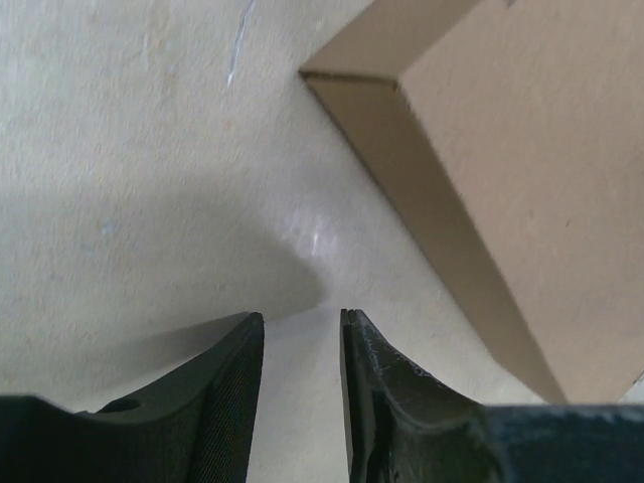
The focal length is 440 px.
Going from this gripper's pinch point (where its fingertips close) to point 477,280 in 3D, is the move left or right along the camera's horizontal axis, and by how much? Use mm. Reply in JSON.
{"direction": "right", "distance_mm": 56}

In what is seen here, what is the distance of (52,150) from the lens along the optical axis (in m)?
0.110

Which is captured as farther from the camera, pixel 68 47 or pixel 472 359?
pixel 472 359

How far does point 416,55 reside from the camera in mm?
90

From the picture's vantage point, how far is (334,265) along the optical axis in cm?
15.9

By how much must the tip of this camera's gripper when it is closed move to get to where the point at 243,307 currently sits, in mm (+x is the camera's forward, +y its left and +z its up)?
(0, 22, 3)

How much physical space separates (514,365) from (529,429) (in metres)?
0.176

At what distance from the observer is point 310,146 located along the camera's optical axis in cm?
14.0

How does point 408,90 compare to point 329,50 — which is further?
point 329,50

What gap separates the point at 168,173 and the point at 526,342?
13.0 cm

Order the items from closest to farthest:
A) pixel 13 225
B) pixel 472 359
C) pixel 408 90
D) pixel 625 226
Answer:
pixel 408 90, pixel 13 225, pixel 625 226, pixel 472 359

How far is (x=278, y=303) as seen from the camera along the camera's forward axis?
0.154 meters

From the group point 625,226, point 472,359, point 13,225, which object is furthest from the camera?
point 472,359

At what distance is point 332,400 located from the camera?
182 millimetres

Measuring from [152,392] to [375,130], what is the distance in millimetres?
82

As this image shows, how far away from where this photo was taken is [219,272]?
0.461 feet

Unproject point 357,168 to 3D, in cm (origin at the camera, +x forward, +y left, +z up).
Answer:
(15.0, -1.2, 2.5)

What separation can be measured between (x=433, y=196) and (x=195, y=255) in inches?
2.89

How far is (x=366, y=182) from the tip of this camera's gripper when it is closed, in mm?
50

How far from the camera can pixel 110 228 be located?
122 mm

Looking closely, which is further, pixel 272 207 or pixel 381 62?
pixel 272 207

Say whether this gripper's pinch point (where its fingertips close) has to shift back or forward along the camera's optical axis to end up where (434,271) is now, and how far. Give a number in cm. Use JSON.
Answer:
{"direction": "forward", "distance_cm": 3.4}

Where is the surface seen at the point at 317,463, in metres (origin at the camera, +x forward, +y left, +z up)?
(0.191, 0.002, -0.098)

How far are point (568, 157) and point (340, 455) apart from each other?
15.5 cm

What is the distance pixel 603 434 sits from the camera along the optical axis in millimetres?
32

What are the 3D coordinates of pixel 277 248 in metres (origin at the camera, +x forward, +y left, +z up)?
(0.147, 0.015, -0.002)

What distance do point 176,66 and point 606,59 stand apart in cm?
11.3
